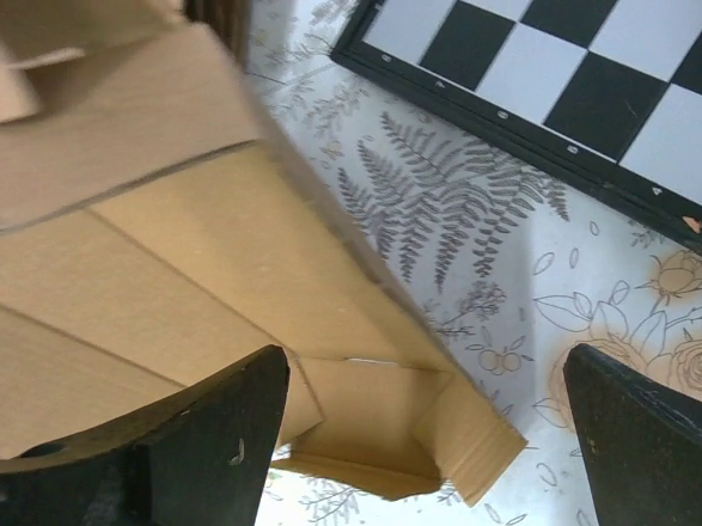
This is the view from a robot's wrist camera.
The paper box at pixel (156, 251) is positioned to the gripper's left.
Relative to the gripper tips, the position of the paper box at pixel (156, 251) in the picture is higher.
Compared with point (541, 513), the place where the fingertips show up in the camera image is higher.
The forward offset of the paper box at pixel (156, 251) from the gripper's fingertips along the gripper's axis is 49 mm.
